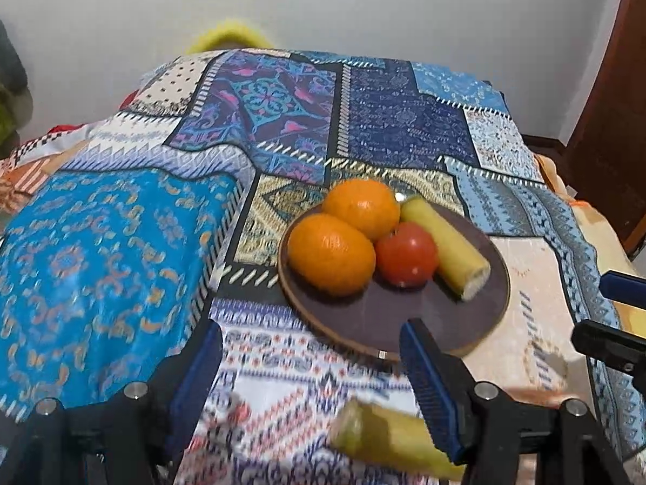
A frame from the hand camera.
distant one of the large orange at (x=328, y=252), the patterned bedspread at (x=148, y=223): The patterned bedspread.
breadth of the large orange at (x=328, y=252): 2.5in.
